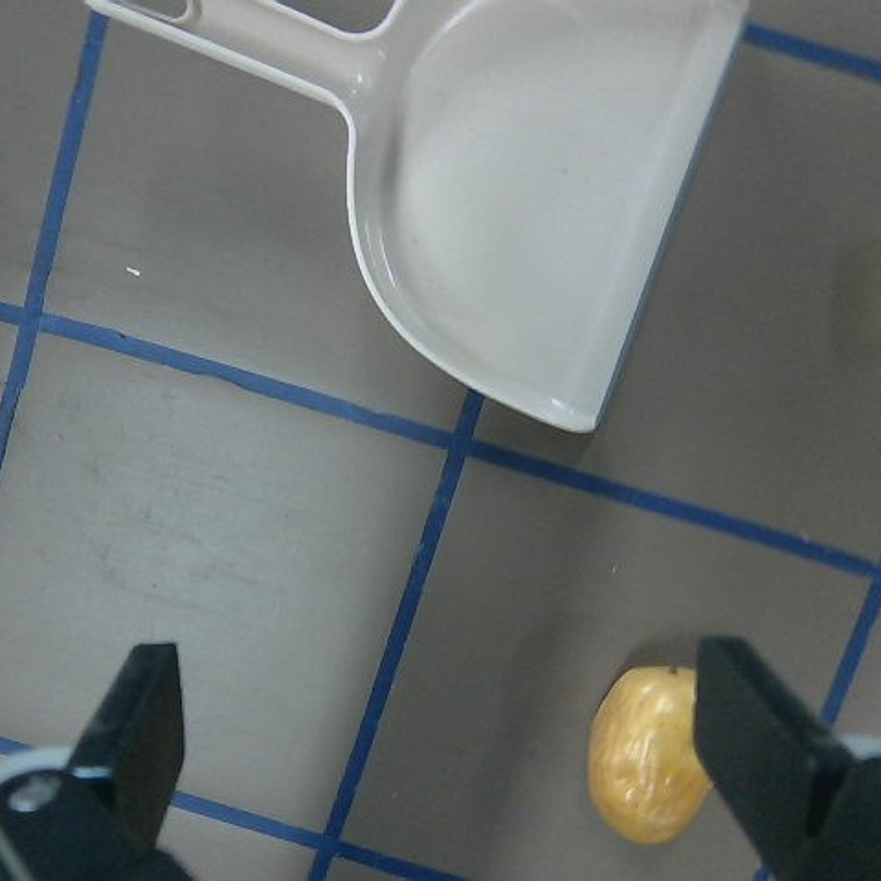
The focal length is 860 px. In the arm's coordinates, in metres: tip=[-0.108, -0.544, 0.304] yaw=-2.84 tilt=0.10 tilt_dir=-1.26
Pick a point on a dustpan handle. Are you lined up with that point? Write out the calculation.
Dustpan handle: pixel (261, 37)
Spot straight below the gripper: (411, 451)
Gap right in the image: about -0.070 m
Gap up in the image: about 0.201 m
Image right, in the arm's axes = (cos(yaw), sin(yaw)) = (cos(-2.84), sin(-2.84)) = (-0.955, -0.297)
Image up, in the arm's axes = (-sin(yaw), cos(yaw)) = (0.297, -0.955)
Move = gap right * image right + gap up * image up = -0.070 * (-0.955, -0.297) + 0.201 * (0.297, -0.955) = (0.127, -0.171) m
Goal = tip + move = (-0.108, -0.544) + (0.127, -0.171) = (0.019, -0.715) m
Distance to move = sqrt(0.127^2 + (-0.171)^2) = 0.213 m
Lined up (within 0.02 m)? 0.213 >= 0.02, so no
